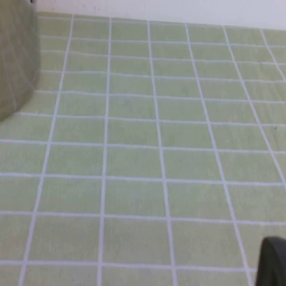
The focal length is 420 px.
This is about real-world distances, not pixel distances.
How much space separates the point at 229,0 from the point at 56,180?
347 millimetres

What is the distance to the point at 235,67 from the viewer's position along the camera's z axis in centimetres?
48.9

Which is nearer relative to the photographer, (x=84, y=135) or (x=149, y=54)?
(x=84, y=135)

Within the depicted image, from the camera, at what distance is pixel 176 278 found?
0.274 m

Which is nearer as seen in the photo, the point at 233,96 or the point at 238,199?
the point at 238,199

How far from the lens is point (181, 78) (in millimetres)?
459

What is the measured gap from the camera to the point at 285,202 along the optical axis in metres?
0.336

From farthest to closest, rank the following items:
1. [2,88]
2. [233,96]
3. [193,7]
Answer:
[193,7]
[233,96]
[2,88]

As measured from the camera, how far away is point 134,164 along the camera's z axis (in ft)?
1.146

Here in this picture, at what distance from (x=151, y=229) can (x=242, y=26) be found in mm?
361

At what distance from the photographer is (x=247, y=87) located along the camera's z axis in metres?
0.458

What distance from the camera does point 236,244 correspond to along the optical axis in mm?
300

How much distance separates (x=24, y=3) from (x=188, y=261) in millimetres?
242

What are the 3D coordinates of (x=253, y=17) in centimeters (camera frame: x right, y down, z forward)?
(14.1, -16.0, 56.0)

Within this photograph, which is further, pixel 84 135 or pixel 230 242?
pixel 84 135

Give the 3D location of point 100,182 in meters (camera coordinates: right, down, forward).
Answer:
(-0.033, 0.031, 0.329)

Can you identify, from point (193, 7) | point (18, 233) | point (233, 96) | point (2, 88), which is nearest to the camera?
point (18, 233)

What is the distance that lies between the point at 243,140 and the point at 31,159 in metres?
0.189

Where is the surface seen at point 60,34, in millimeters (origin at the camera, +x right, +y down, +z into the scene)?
(-98, -130, 507)

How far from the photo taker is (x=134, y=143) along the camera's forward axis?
1.212 feet

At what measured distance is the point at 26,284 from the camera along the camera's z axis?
257 millimetres

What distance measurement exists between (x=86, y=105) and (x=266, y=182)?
0.177 m

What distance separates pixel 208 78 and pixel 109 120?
13.6cm
